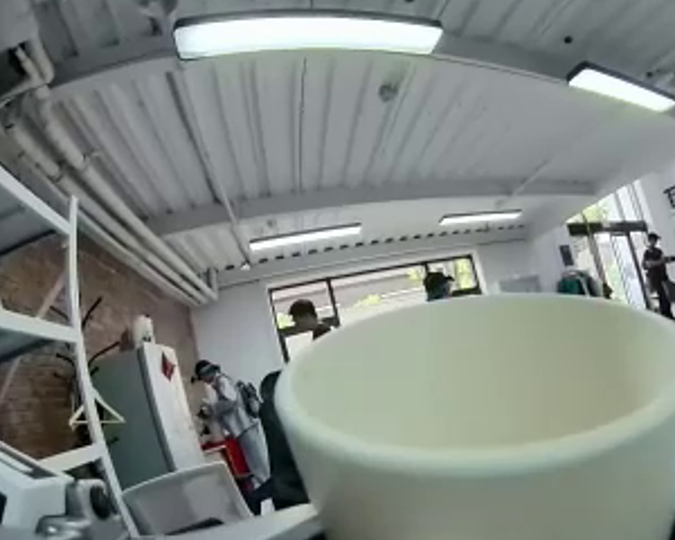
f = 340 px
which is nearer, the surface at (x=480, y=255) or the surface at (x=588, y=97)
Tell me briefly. The surface at (x=588, y=97), it seems.
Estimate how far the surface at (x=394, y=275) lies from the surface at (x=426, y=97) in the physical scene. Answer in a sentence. The distance is about 3.01 m.
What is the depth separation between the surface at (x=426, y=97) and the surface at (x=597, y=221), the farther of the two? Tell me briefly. Close to 1.47 m.
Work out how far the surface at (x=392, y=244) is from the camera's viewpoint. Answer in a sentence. I'd say 5.28 m.
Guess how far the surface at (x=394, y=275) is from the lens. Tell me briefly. Around 5.22 m.
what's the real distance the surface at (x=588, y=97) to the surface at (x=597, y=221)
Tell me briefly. roughly 2.46 m
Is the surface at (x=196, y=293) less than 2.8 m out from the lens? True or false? False.
